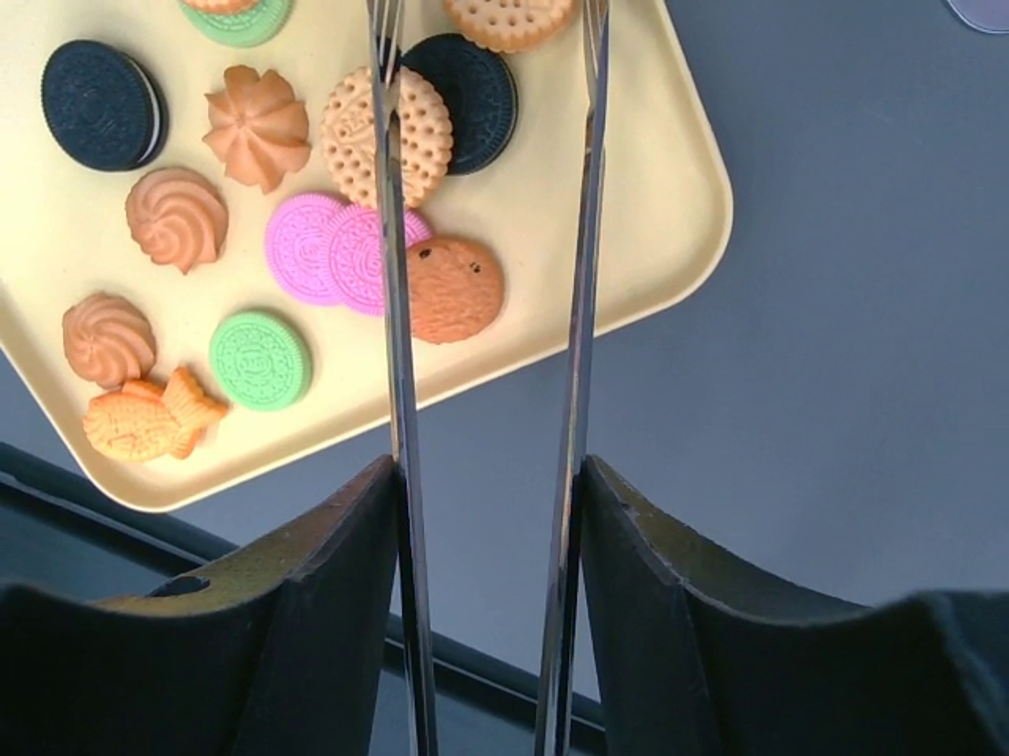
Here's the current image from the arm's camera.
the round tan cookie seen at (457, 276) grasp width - 3.5 centimeters
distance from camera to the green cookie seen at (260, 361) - 25.8 centimeters
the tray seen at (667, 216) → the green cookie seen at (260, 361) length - 17.2 centimeters
